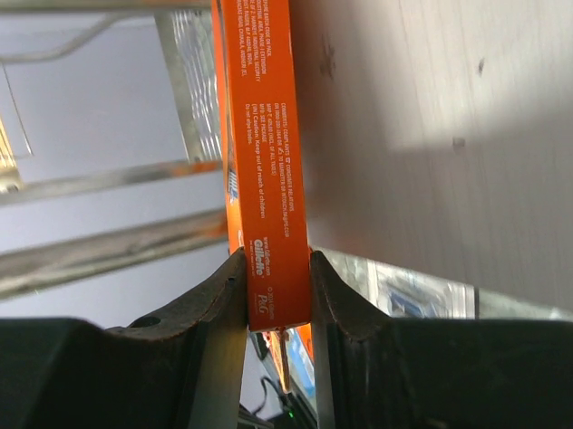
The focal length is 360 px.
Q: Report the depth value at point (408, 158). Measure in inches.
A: 4.7
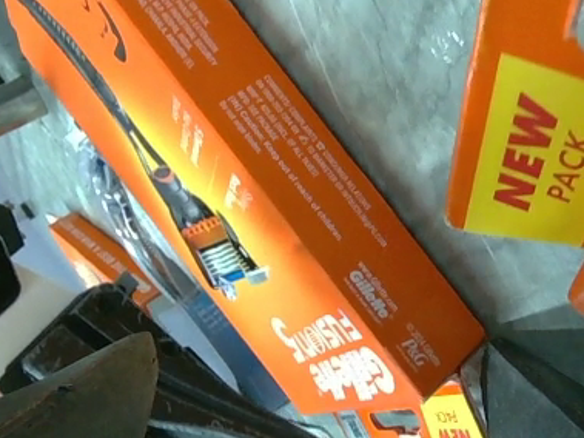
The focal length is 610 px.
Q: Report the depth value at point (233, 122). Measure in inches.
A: 5.6
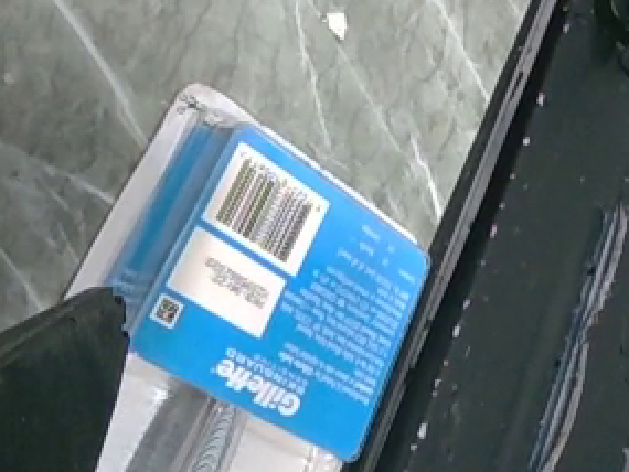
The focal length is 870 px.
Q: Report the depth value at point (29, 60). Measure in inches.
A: 9.1
